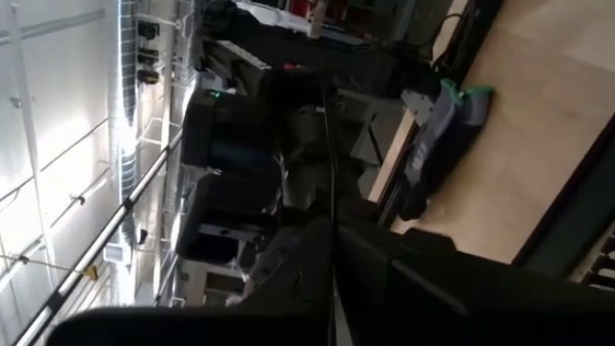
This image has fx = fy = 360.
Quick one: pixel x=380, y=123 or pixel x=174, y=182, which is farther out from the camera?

pixel x=174, y=182

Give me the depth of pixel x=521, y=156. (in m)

0.40

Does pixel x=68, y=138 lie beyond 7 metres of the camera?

No

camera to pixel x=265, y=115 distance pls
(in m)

0.27

